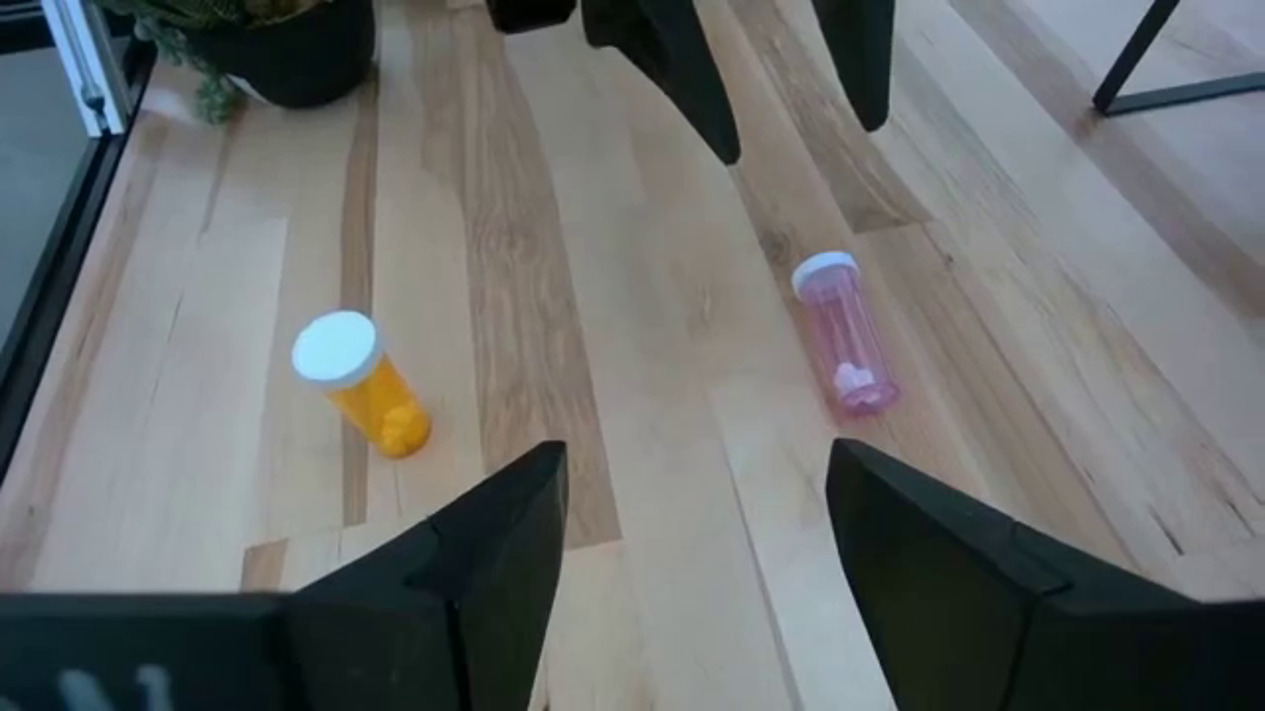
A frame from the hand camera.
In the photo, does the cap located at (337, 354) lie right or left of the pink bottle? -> left
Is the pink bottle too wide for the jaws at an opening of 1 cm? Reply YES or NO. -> YES.
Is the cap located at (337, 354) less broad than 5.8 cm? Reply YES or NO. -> YES.
